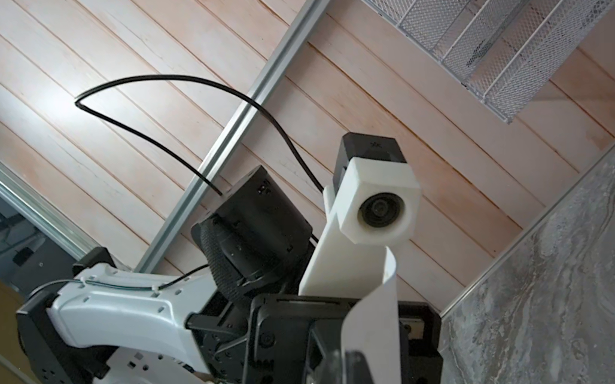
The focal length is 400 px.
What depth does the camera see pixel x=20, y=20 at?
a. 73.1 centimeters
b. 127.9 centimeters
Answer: a. 73.1 centimeters
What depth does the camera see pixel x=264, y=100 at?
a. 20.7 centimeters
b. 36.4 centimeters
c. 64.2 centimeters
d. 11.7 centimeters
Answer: c. 64.2 centimeters
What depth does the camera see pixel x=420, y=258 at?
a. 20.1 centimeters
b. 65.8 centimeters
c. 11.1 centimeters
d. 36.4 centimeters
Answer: b. 65.8 centimeters
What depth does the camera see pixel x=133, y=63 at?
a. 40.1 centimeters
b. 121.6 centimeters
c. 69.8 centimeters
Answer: c. 69.8 centimeters
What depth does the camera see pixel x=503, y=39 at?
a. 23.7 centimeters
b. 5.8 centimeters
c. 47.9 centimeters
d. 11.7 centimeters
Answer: c. 47.9 centimeters
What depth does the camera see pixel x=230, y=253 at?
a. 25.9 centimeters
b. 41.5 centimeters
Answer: a. 25.9 centimeters
